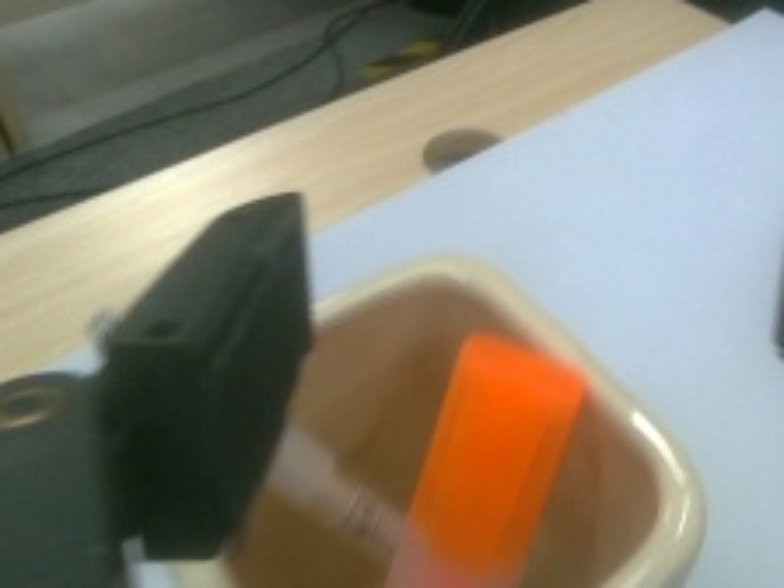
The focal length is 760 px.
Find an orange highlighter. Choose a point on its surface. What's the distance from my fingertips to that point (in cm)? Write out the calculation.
Where the fingertips would meet: at (542, 239), depth ≈ 11.2 cm
Orange highlighter: at (516, 393), depth ≈ 13.2 cm
Ahead = object depth − fingertip depth = 13.2 − 11.2 = 2.0 cm
Right of the fingertips ≈ -0.3 cm
Down from the fingertips ≈ 2.8 cm
Straight-line distance = √(ahead² + right² + down²) = √(2.0² + (-0.3)² + 2.8²) = 3.5 cm
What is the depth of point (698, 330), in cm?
29.1
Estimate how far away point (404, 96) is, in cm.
43.6
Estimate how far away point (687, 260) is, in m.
0.32
